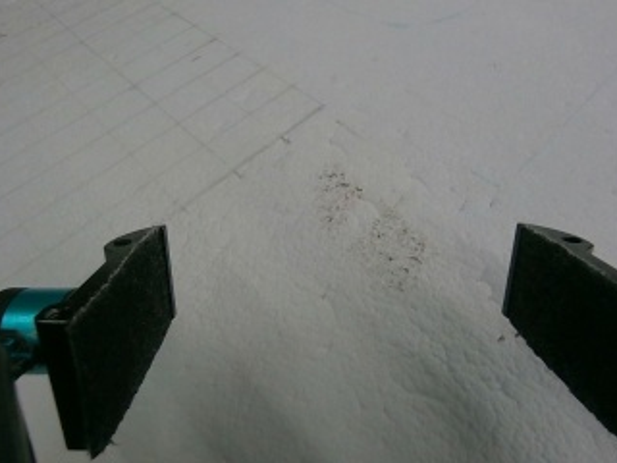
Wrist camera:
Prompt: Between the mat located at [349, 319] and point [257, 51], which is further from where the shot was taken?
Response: point [257, 51]

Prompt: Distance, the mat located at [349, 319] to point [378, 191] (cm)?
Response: 4.8

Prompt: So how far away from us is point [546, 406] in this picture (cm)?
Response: 10.5

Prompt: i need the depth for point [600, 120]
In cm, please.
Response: 15.7

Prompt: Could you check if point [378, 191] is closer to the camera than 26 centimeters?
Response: yes

